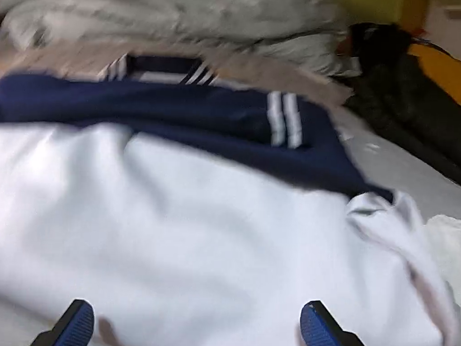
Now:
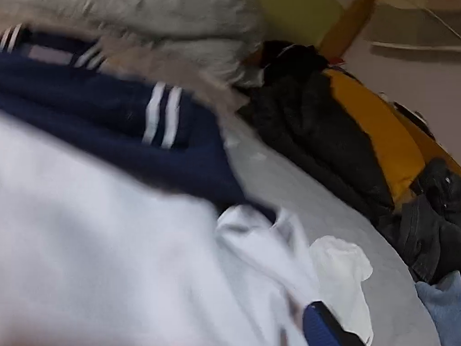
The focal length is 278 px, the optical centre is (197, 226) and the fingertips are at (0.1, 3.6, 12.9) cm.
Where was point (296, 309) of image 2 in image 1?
[417, 278]
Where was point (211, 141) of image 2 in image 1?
[330, 137]
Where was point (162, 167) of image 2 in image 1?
[295, 166]
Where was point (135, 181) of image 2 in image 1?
[279, 181]
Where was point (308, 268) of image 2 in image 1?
[425, 244]
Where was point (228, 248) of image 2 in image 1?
[358, 228]
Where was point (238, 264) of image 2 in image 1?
[368, 243]
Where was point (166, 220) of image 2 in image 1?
[306, 211]
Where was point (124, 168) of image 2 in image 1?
[266, 171]
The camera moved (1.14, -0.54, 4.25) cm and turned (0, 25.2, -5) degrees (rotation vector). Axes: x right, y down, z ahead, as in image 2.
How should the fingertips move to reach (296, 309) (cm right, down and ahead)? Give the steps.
Match in image 1: (417, 278)
Lens distortion: too large to triangulate
Estimated depth ≈ 13.9 cm
Right of the camera ≈ 5.4 cm
Down from the camera ≈ 4.5 cm
Offset = (right, down, depth) - fingertips = (5.4, 4.5, 13.9) - (0.1, 3.6, 12.9) = (5.3, 0.9, 1.0) cm
Between the fingers? no
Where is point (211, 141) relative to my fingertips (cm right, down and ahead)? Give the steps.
Match in image 1: (330, 137)
Lens distortion: too large to triangulate
Estimated depth ≈ 27.5 cm
Right of the camera ≈ 1.5 cm
Down from the camera ≈ -8.7 cm
Offset = (right, down, depth) - fingertips = (1.5, -8.7, 27.5) - (0.1, 3.6, 12.9) = (1.4, -12.3, 14.6) cm
Between the fingers? no
